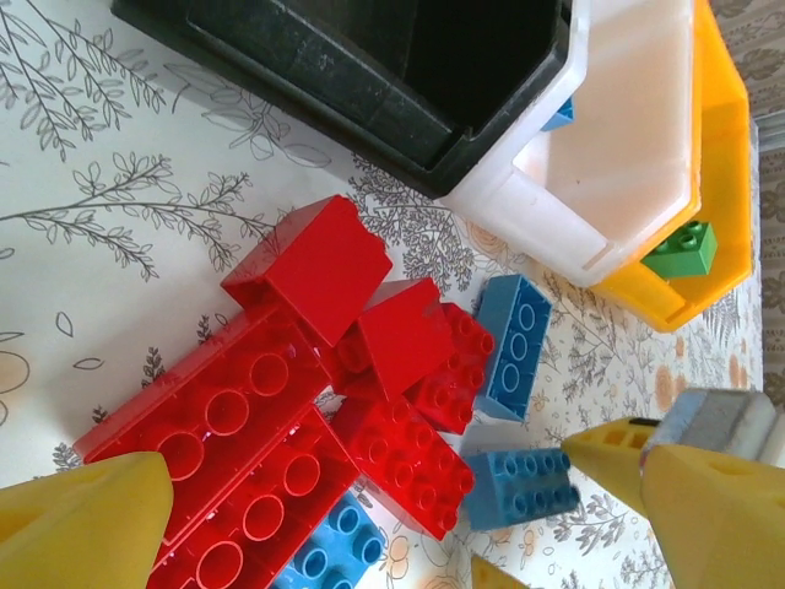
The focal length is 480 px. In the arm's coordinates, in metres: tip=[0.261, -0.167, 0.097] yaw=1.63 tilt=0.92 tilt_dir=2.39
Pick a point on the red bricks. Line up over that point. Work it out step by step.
Red bricks: at (308, 406)
Spot straight below the gripper: (260, 435)
Gap right in the image ≈ 0.014 m
Gap up in the image ≈ 0.007 m
Image right, in the arm's axes = (cos(yaw), sin(yaw)) = (cos(1.63), sin(1.63)) = (-0.059, 0.998)
Image up, in the arm's axes = (-sin(yaw), cos(yaw)) = (-0.998, -0.059)
Move = gap right * image right + gap up * image up = 0.014 * (-0.059, 0.998) + 0.007 * (-0.998, -0.059) = (-0.008, 0.014) m
Goal = tip + move = (0.261, -0.167) + (-0.008, 0.014) = (0.253, -0.153) m
Length of the move = sqrt((-0.008)^2 + 0.014^2) = 0.016 m
Lined up before moving (within 0.02 m)? 0.016 < 0.02, so yes
